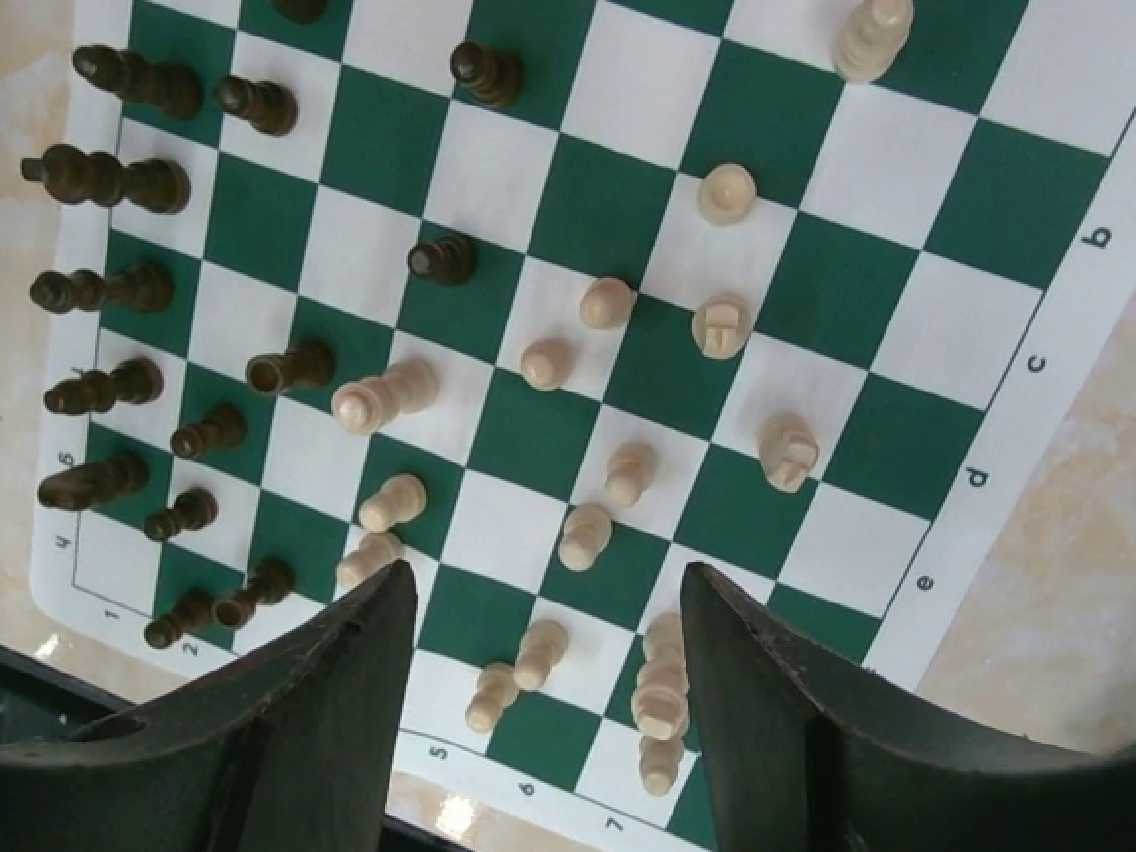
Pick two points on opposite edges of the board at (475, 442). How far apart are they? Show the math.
Real size ≈ 35.4 cm
Edge pixels: (42, 442), (1046, 442)
Size in the image = 1046 − 42 = 1004 px
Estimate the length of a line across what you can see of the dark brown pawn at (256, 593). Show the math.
Real size ≈ 3.2 cm
Edge pixels: (221, 624), (288, 566)
Size in the image = √((288 − 221)² + (624 − 566)²) = 89 px
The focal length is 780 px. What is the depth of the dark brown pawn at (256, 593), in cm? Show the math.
Distance from the camera = focal length × real size ÷ size in the image = 780 × 3.2 ÷ 89 = 28.0 cm
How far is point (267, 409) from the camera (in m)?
0.275
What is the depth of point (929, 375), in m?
0.229
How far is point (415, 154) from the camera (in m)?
0.241
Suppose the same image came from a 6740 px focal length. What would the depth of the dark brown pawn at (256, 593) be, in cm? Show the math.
Distance from the camera = focal length × real size ÷ size in the image = 6740 × 3.2 ÷ 89 = 242.3 cm
